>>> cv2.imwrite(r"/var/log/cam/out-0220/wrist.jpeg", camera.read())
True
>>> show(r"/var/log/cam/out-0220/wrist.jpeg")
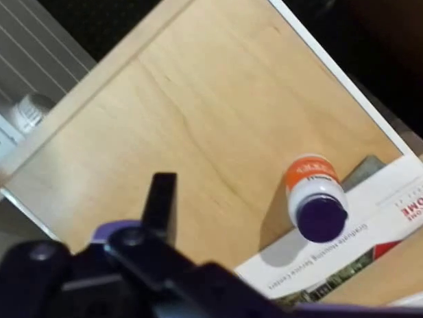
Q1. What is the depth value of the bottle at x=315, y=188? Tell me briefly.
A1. Close to 433 mm.

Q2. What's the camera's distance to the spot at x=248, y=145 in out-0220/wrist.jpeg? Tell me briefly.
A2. 508 mm.

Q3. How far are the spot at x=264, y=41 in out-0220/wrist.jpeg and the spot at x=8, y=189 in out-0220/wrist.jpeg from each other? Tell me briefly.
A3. Looks like 314 mm.

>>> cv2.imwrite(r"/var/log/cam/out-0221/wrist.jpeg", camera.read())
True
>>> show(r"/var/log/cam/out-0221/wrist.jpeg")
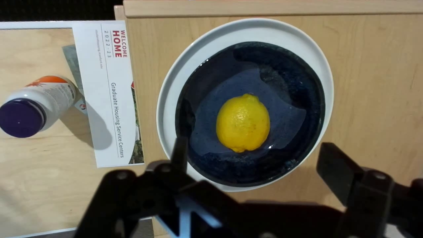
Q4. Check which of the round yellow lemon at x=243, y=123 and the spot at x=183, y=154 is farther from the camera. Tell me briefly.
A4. The round yellow lemon at x=243, y=123 is further.

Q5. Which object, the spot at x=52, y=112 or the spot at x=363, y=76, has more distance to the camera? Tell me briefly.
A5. The spot at x=363, y=76 is more distant.

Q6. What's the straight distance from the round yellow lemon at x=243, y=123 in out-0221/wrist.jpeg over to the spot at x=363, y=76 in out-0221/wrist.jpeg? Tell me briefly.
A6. Close to 234 mm.

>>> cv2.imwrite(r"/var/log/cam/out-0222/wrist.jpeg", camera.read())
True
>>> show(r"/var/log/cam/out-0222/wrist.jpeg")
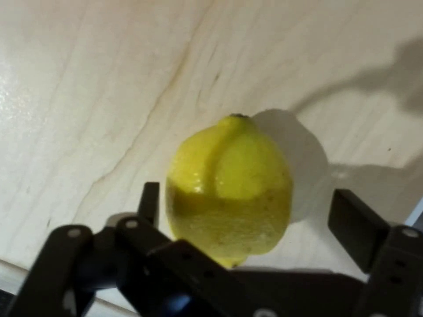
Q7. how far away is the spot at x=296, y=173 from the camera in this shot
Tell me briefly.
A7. The spot at x=296, y=173 sits about 214 mm away.

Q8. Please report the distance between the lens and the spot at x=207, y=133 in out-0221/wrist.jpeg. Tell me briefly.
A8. That's 344 mm.

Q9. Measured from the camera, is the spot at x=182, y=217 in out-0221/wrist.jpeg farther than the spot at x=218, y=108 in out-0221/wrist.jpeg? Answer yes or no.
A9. no

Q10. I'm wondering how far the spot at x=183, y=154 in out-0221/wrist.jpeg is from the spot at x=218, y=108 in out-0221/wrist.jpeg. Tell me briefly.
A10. 207 mm or so.

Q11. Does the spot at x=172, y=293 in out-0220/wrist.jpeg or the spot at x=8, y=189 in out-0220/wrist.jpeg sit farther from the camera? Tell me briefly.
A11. The farther one is the spot at x=8, y=189 in out-0220/wrist.jpeg.

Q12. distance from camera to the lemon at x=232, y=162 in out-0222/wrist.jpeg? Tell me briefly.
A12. It's 151 mm away.

